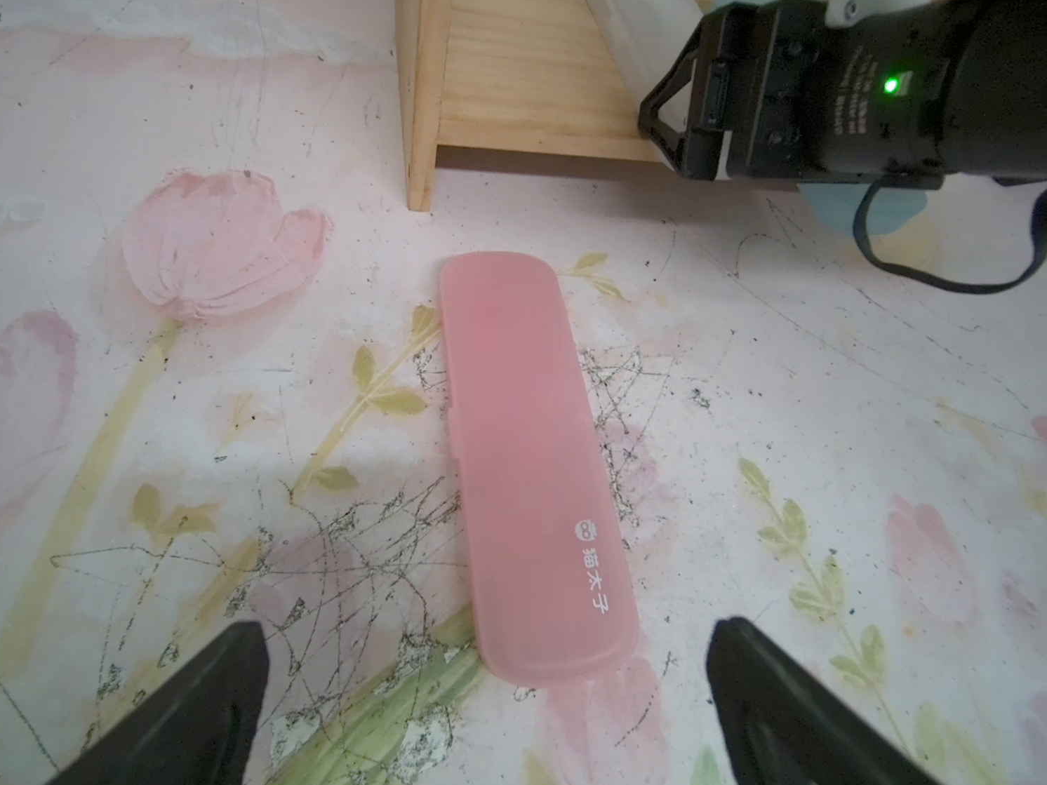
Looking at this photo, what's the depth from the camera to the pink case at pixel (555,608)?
0.208 m
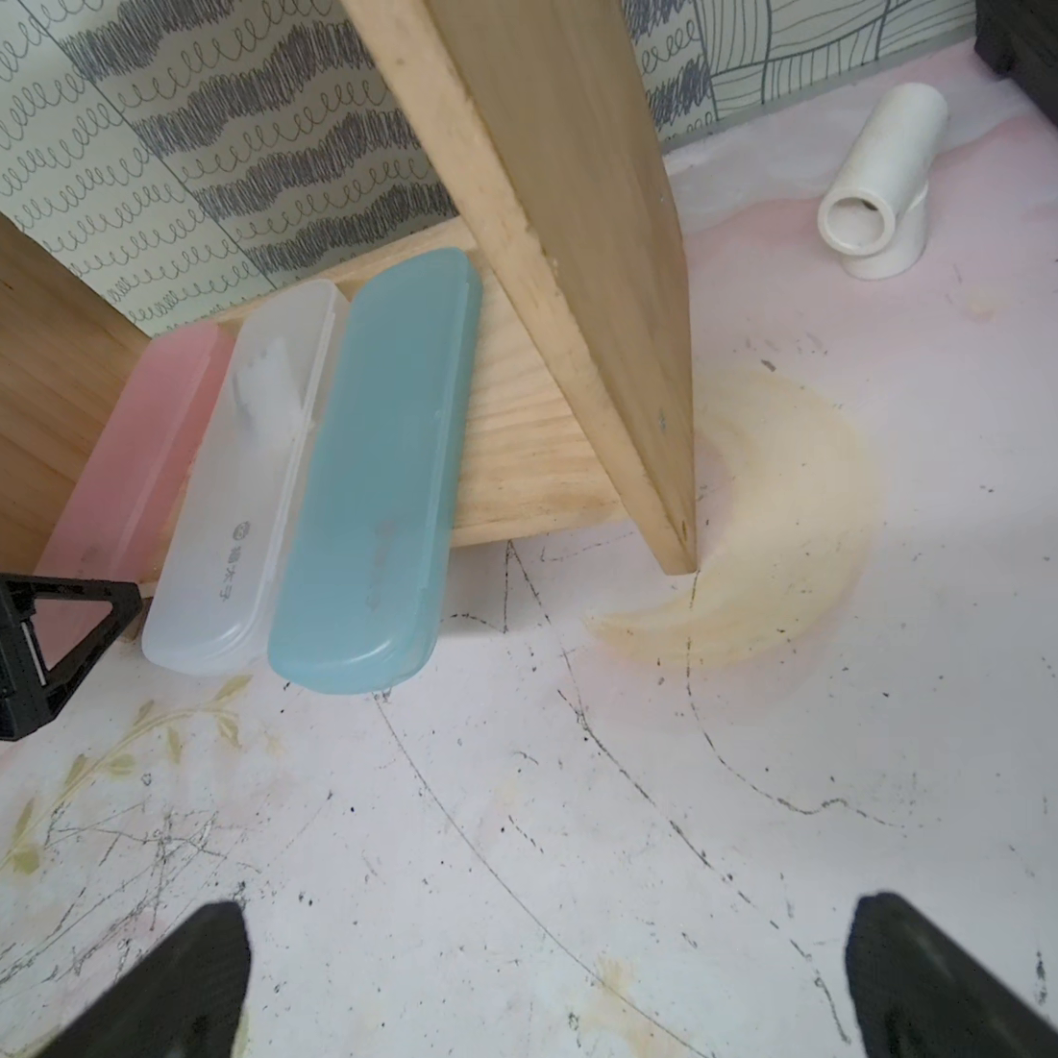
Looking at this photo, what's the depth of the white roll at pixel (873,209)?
0.285 m
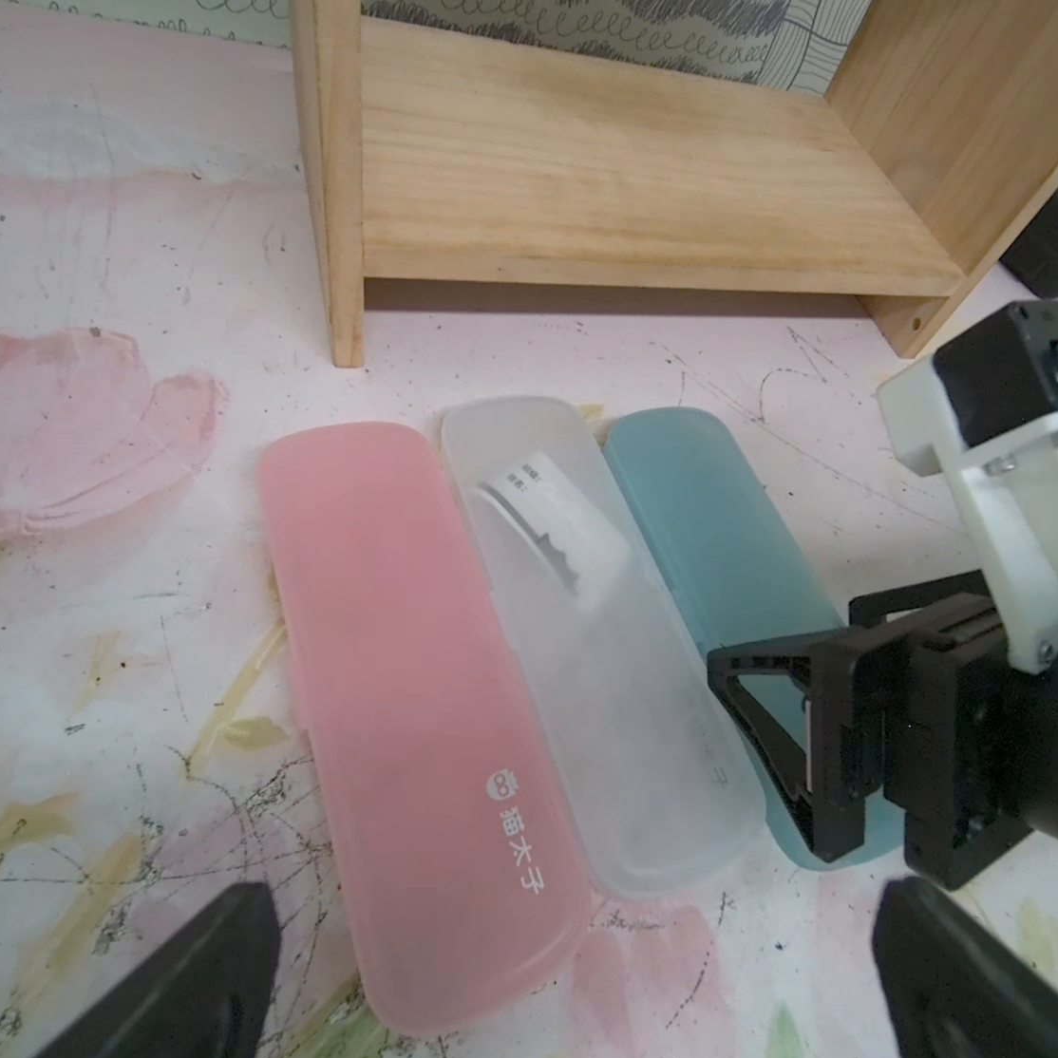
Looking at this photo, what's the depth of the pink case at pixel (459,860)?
0.208 m
